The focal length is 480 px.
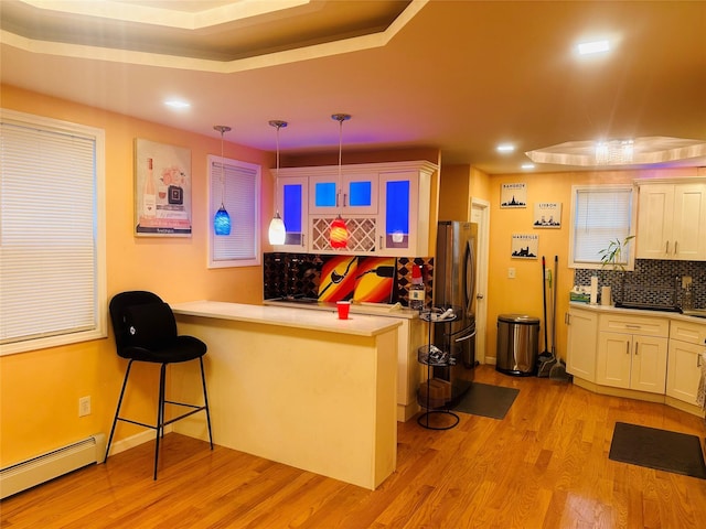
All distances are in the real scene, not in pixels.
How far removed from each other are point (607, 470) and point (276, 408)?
2280 mm

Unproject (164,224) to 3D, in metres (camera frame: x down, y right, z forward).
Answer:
(-0.30, -1.41, 3.57)

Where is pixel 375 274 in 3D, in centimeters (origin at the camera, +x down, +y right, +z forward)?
(10, 22, 457)

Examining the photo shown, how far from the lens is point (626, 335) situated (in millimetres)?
4648

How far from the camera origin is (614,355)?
4.70 meters

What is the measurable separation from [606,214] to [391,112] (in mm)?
3410

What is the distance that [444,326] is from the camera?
4.36 metres

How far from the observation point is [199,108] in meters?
3.09

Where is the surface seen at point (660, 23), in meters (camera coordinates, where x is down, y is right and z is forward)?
(-0.89, 1.14, 1.76)

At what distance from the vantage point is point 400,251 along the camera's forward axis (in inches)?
164

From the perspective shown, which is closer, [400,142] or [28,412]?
[28,412]

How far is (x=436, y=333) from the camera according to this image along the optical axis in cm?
442

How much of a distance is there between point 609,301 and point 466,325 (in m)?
1.60

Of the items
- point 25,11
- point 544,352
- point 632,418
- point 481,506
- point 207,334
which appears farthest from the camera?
point 544,352

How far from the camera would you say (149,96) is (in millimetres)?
2854

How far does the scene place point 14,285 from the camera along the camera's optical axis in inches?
108

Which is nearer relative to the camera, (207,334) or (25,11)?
(25,11)

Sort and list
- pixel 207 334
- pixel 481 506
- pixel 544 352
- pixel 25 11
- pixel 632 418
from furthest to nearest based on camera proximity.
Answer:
pixel 544 352 → pixel 632 418 → pixel 207 334 → pixel 481 506 → pixel 25 11

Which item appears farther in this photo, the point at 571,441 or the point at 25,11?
the point at 571,441

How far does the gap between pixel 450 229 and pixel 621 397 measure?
2.45 meters

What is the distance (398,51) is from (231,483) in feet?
8.66

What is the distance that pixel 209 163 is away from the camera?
155 inches

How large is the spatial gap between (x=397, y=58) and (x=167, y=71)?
46.0 inches
